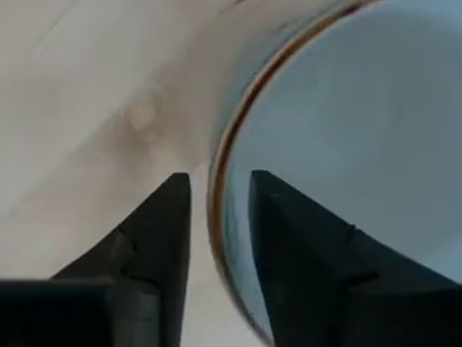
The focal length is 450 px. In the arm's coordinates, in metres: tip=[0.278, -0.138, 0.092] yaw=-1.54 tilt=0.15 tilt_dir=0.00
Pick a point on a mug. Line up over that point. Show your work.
Mug: pixel (425, 152)
Where the gripper would land: (188, 112)
Error right in the picture ≈ 0.093 m
Error up in the picture ≈ -0.010 m
Picture right, in the arm's axes = (cos(yaw), sin(yaw)) = (cos(-1.54), sin(-1.54)) = (0.031, -1.000)
Picture up, in the arm's axes = (-sin(yaw), cos(yaw)) = (1.000, 0.031)
Move = error right * picture right + error up * picture up = 0.093 * (0.031, -1.000) + (-0.010) * (1.000, 0.031) = (-0.007, -0.093) m
New position = tip + move = (0.278, -0.138) + (-0.007, -0.093) = (0.271, -0.231) m
Length of the move = sqrt((-0.007)^2 + (-0.093)^2) = 0.093 m
Lined up before the move (within 0.02 m)? 0.093 >= 0.02, so no
